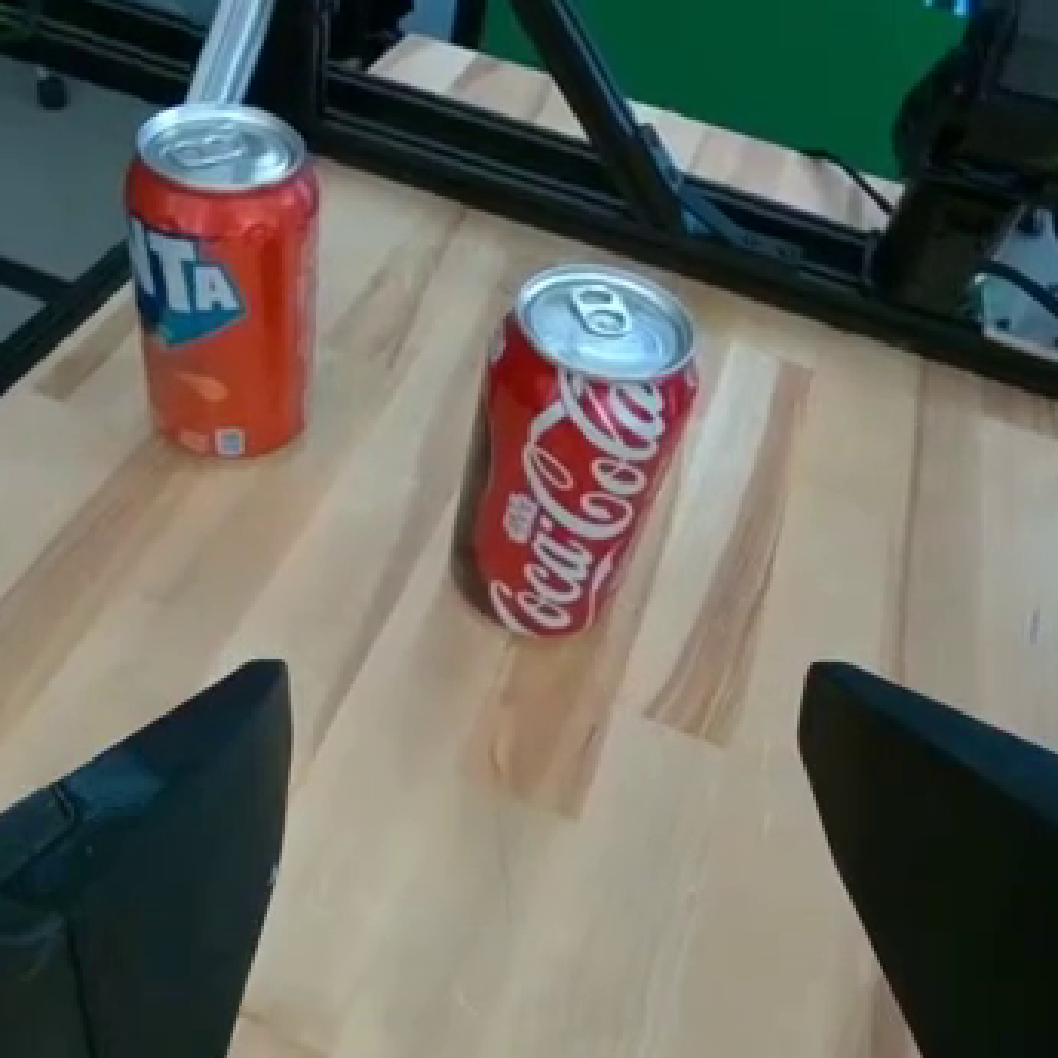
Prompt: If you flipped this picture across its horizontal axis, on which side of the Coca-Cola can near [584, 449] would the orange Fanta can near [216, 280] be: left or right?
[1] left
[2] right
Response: 1

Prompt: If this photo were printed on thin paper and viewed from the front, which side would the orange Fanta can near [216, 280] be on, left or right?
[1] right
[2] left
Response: 2

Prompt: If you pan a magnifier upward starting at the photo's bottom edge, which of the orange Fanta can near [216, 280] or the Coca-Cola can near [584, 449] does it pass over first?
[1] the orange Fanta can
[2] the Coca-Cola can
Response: 2

